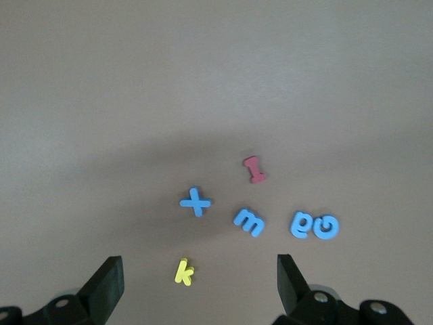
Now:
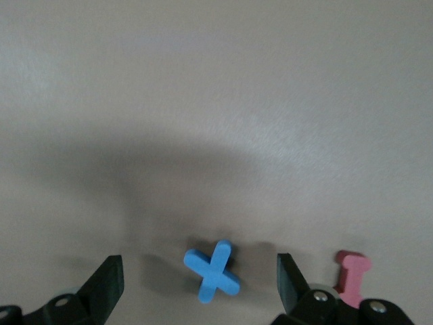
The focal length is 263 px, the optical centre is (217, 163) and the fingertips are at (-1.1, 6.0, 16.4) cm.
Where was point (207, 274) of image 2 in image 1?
[194, 204]
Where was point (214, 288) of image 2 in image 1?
[199, 208]
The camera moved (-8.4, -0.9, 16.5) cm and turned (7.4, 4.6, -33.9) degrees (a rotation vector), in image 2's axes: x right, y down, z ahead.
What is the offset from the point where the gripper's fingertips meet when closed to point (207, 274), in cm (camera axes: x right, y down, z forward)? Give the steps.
In image 1: (194, 204)
Lens distortion: small
With the camera's turn undone = (194, 204) rotated by (-7.4, -4.6, 33.9) degrees = (143, 211)
Disparity in x = 143 - 207 = -64 px
Pixels from centre = 143 - 217 = -74 px
Depth = (focal length * move right - pixels from centre * move ahead) / disparity = (263 * (-8.4) - (-74) * 16.5) / (-64) = (-2209.2 - (-1221)) / (-64) = -988.2 / (-64) = 15.4 cm
Right of the camera = (x - centre x) * depth / focal length = (207 - 217) * 15.4 / 263 = -0.6 cm
Down from the camera = (y - centre y) * depth / focal length = (274 - 163) * 15.4 / 263 = 6.5 cm
Offset = (right, down, depth) - fingertips = (-0.6, 6.5, 15.4) - (-1.1, 6.0, 16.4) = (0.5, 0.5, -1.0) cm
Between the fingers? yes
